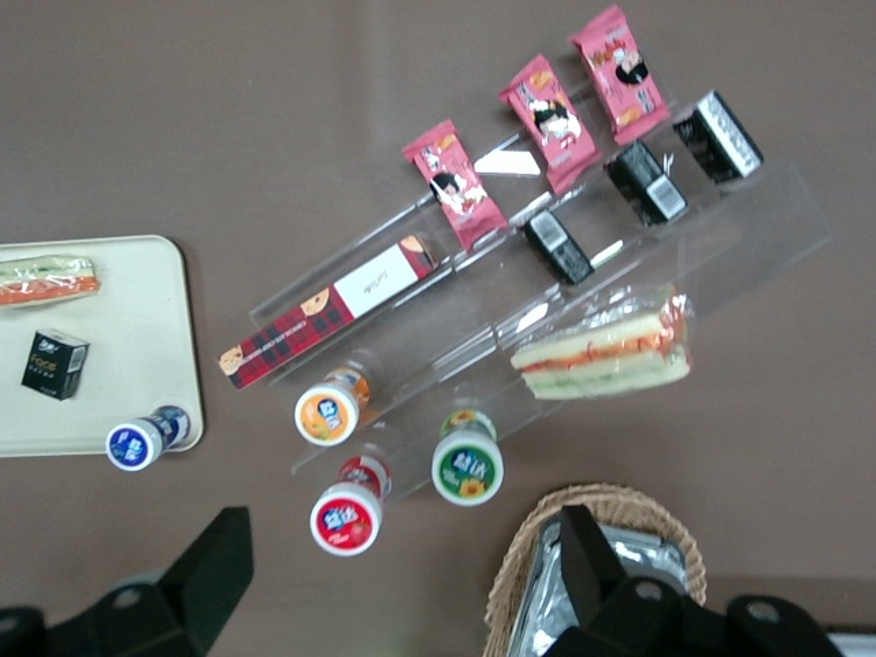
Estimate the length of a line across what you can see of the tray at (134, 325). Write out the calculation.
True size ~ 26.7 cm
Opposite edges: (94, 240), (102, 452)
Size in pixels = sqrt((102 - 94)**2 + (452 - 240)**2) = 212 px
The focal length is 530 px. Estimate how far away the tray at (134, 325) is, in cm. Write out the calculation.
Depth = focal length * true size / size in pixels = 530 * 26.7 / 212 = 66.8 cm
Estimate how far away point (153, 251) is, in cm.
62.7
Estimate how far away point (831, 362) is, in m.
0.597
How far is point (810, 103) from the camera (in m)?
0.562
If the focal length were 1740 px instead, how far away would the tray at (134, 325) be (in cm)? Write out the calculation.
Depth = focal length * true size / size in pixels = 1740 * 26.7 / 212 = 219.1 cm
